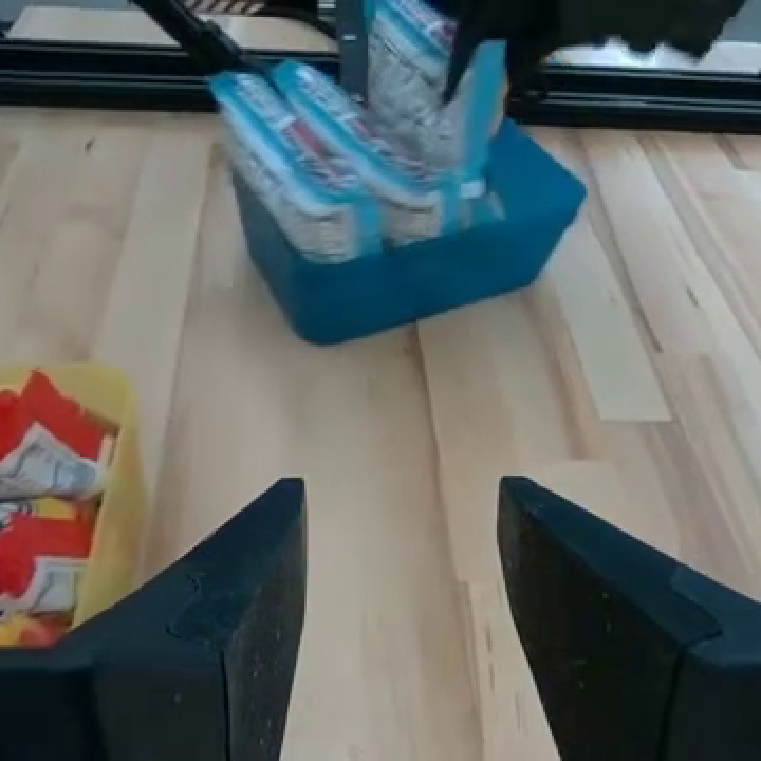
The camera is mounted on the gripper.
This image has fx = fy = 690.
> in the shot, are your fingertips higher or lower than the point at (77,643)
higher
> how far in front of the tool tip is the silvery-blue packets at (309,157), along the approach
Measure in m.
0.26
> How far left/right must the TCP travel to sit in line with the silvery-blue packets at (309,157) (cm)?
left: 3
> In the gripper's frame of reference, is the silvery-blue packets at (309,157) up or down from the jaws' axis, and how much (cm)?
up: 4
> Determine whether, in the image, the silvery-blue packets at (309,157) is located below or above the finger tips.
above
